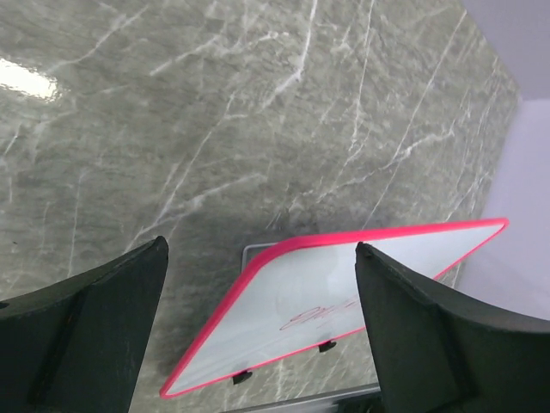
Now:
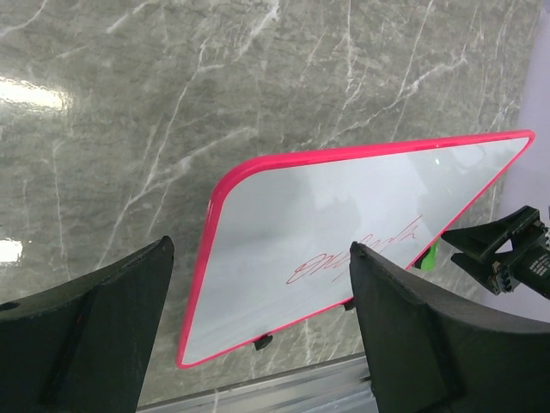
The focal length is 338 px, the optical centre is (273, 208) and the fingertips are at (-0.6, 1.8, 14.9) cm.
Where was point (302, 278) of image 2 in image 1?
[294, 325]
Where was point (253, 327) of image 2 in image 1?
[236, 362]
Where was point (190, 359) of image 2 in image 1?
[173, 390]
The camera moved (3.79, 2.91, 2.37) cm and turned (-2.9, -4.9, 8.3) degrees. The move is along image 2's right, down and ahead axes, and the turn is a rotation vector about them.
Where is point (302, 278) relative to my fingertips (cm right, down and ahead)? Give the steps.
In image 1: (294, 325)
Lens distortion: small
Corrected for the turn = (294, 325) rotated by (2.9, 4.9, -8.3) degrees = (338, 301)
Disparity in x = 338 - 302 = 36 px
Pixels from centre = 338 - 273 = 65 px
Depth = (focal length × move right - pixels from centre × move ahead) / disparity = (338 × 3.79 - 65 × 2.37) / 36 = (1281.02 - 154.05) / 36 = 1126.97 / 36 = 31.3 cm
Right of the camera = (x - centre x) × depth / focal length = (302 - 273) × 31.3 / 338 = 2.7 cm
Down from the camera = (y - centre y) × depth / focal length = (278 - 208) × 31.3 / 338 = 6.5 cm
From the fingertips = (right, down, depth) - fingertips = (2.7, 6.5, 31.3) - (-0.6, 1.8, 14.9) = (3.3, 4.7, 16.4) cm
Between the fingers? no
